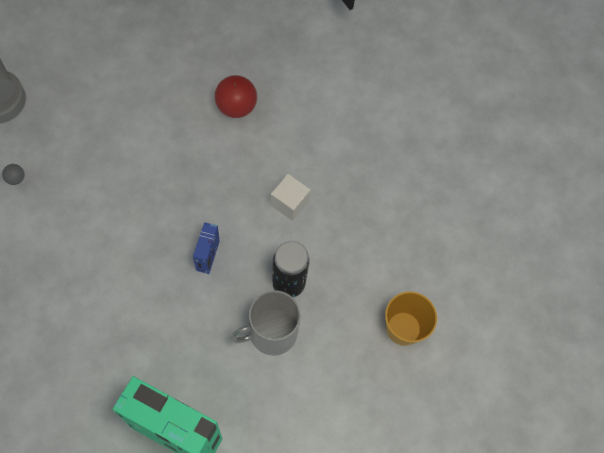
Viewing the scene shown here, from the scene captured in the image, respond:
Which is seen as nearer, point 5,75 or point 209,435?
point 209,435

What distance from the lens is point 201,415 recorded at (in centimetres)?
120.2

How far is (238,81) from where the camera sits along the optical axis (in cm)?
156.1

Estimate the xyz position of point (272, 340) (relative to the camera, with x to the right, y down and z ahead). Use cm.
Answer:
(-4.9, 18.8, 133.9)

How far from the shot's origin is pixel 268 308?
1.454 m

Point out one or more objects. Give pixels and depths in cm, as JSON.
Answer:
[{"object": "cup", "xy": [410, 318], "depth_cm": 147.5}, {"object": "cube", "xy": [290, 196], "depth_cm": 149.9}]

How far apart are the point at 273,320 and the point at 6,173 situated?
0.568m

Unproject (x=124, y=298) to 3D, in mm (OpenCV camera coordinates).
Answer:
(-322, 131, 1468)

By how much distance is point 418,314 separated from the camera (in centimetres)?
145.9

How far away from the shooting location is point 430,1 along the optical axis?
1.746 metres

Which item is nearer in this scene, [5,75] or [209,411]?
[209,411]

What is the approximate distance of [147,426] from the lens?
119.3cm

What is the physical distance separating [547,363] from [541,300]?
4.66 inches

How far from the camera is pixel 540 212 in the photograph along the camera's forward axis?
157.1 cm

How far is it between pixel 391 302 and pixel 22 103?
815 millimetres

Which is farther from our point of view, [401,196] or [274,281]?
[401,196]

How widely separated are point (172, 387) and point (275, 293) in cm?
24.9

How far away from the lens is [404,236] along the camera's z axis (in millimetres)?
1539
